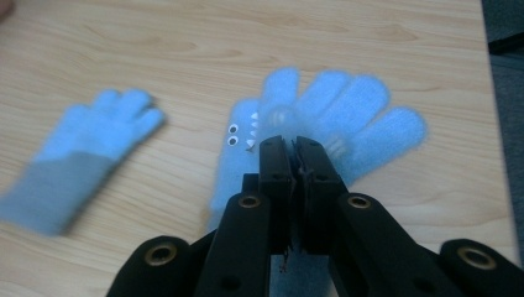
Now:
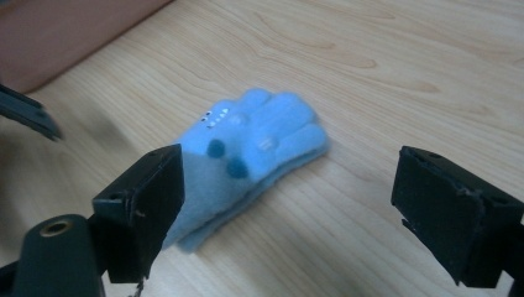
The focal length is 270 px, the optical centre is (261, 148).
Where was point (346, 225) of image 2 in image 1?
[189, 167]
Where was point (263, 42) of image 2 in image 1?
[97, 49]
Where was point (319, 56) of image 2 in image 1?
[148, 49]
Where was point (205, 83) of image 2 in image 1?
[46, 97]
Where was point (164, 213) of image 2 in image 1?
on the gripper
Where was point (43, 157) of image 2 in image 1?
out of view
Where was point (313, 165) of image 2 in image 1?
[156, 133]
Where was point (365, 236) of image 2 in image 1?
[203, 169]
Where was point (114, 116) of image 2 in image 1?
out of view
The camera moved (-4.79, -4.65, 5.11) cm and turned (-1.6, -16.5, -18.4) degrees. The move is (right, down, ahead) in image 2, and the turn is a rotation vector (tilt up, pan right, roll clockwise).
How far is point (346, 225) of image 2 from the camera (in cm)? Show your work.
Same point in image 1: (189, 167)
Lens distortion: small
Without the rotation = (189, 167) rotated by (1.6, 16.5, 18.4) degrees = (266, 148)
Shift in x = 266 - 346 = -80 px
Pixels from centre = 266 - 261 = 5 px
Depth = (focal length × move right - pixels from centre × move ahead) / shift = (270 × (-4.79) - 5 × 5.11) / (-80) = (-1293.3 - 25.55) / (-80) = -1318.85 / (-80) = 16.5 cm
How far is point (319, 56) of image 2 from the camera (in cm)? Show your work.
Same point in image 1: (148, 49)
Lens distortion: small
Without the rotation = (148, 49) rotated by (1.6, 16.5, 18.4) degrees = (265, 29)
Shift in x = 265 - 319 = -54 px
Pixels from centre = 265 - 261 = 4 px
Depth = (focal length × move right - pixels from centre × move ahead) / shift = (270 × (-4.79) - 4 × 5.11) / (-54) = (-1293.3 - 20.44) / (-54) = -1313.74 / (-54) = 24.3 cm
